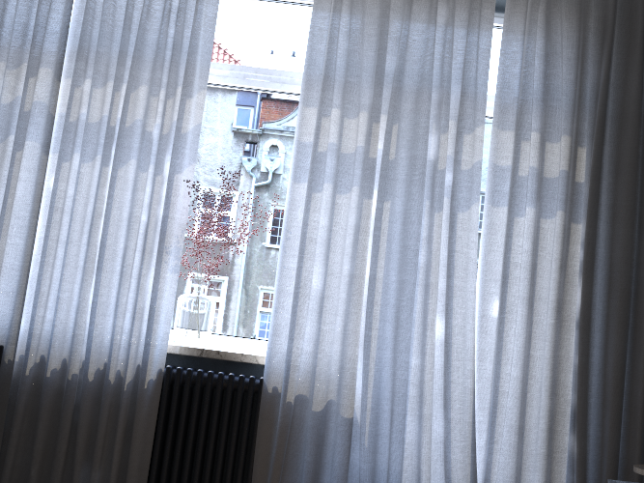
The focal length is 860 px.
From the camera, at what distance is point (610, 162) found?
3.90m

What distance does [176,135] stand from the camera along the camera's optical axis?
3.83 metres

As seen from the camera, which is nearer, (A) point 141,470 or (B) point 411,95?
(A) point 141,470

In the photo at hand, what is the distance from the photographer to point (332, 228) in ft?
12.4

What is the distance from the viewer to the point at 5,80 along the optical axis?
3.89 m

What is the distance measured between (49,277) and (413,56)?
6.30 feet

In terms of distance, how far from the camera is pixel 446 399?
3.66m

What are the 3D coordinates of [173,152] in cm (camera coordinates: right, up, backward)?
(-67, 40, -382)

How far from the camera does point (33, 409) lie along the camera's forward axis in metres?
3.70

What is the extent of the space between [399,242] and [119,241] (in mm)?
1247

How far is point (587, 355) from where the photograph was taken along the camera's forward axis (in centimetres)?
373

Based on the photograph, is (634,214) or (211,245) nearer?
(634,214)

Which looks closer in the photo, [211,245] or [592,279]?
[592,279]

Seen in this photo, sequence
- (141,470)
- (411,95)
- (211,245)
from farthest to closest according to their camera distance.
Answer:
(211,245), (411,95), (141,470)

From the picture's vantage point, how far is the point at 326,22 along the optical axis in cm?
396

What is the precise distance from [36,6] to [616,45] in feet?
8.91

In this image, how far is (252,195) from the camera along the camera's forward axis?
167 inches

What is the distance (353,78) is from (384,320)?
1.10m

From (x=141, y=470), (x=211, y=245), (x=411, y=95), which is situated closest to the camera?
(x=141, y=470)

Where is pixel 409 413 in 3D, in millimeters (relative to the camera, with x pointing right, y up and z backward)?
(376, -738, -3689)

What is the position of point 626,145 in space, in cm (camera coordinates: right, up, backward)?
(137, 43, -388)

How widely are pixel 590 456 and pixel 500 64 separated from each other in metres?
1.79

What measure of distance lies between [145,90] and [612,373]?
2.43 metres
